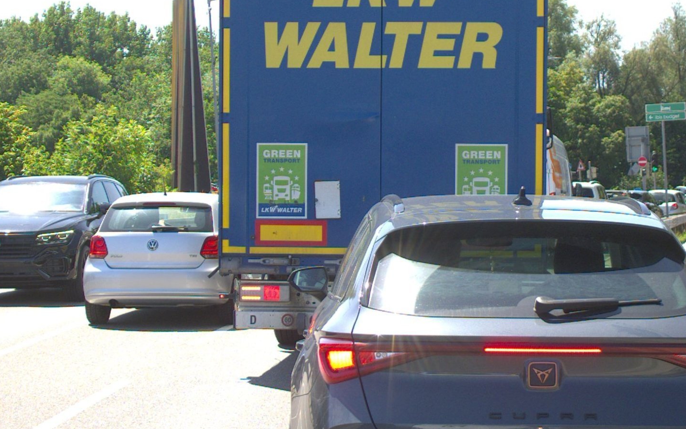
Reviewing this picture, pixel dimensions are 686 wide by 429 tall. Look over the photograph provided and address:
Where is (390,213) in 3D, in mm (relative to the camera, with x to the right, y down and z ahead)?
(187, -4, 6509)

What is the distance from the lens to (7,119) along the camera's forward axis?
47.8 meters

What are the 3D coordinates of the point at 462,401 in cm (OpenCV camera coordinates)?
(39, 61, 539)

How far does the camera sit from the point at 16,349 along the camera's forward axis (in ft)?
50.3

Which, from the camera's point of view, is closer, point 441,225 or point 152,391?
point 441,225

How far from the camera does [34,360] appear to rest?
1434 cm

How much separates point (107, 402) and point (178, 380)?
1307 mm

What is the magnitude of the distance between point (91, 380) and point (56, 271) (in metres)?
8.87

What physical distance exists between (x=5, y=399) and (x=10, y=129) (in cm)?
3748

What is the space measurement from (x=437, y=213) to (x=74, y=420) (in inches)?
193

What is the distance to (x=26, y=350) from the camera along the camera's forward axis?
15094mm

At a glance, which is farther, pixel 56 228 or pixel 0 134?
pixel 0 134

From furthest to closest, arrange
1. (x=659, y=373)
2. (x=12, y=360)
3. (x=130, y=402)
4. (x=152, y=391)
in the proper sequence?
1. (x=12, y=360)
2. (x=152, y=391)
3. (x=130, y=402)
4. (x=659, y=373)

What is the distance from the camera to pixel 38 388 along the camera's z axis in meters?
12.4

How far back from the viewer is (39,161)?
48.0 metres

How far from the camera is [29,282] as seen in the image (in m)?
21.5

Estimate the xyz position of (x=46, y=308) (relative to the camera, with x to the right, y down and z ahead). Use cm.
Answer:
(-371, 116, 2049)

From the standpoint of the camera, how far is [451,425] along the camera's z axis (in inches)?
208

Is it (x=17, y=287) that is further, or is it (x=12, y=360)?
(x=17, y=287)

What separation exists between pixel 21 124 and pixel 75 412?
38.5 metres

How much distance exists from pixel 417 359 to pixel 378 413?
22cm

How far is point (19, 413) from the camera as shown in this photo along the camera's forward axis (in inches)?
431

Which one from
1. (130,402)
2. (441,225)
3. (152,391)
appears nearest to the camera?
(441,225)
